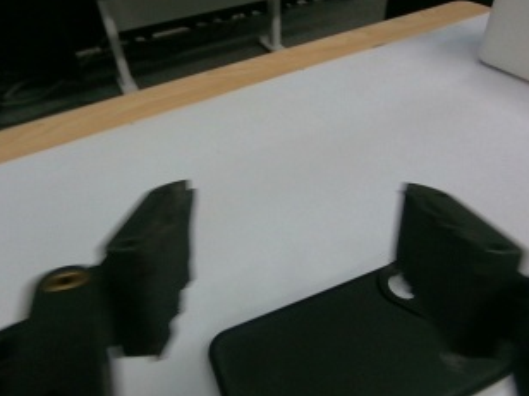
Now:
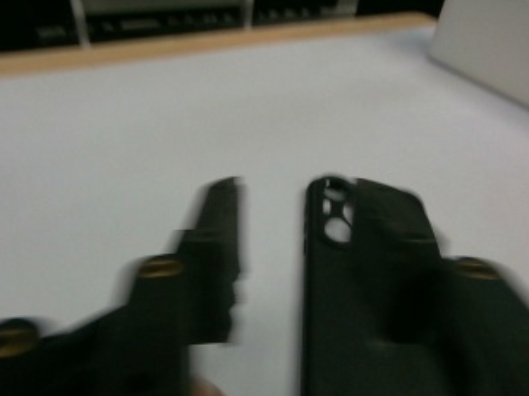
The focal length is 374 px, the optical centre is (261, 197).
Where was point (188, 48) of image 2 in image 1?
[222, 81]
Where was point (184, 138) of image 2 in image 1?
[229, 196]
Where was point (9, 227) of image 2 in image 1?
hidden
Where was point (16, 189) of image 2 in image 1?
hidden
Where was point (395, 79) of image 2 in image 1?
[444, 94]
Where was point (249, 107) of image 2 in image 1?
[291, 150]
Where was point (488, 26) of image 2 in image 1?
out of view
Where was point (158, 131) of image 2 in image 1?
[203, 190]
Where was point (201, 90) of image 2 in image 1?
[241, 135]
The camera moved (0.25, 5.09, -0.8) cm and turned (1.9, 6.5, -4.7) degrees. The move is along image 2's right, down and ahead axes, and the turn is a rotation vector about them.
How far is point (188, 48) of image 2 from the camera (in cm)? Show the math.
Same point in image 1: (222, 81)
Lens distortion: small
With the camera's turn undone = (222, 81) rotated by (-1.9, -6.5, 4.7) degrees = (188, 88)
Shift in y = 88 − 48 = 40 px
Pixels from centre = 88 − 197 = -109 px
Depth = (focal length × move down − pixels from centre × move ahead) ÷ shift = (374 × 5.09 − (-109) × (-0.8)) ÷ 40 = (1903.66 − 87.2) ÷ 40 = 1816.46 ÷ 40 = 45.4 cm
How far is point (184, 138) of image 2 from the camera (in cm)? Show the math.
Same point in image 1: (229, 196)
Lens distortion: small
With the camera's turn undone = (229, 196) rotated by (-1.9, -6.5, 4.7) degrees = (185, 204)
Shift in y = 204 − 138 = 66 px
Pixels from centre = 204 − 197 = 7 px
Depth = (focal length × move down − pixels from centre × move ahead) ÷ shift = (374 × 5.09 − 7 × (-0.8)) ÷ 66 = (1903.66 − (-5.6)) ÷ 66 = 1909.26 ÷ 66 = 28.9 cm
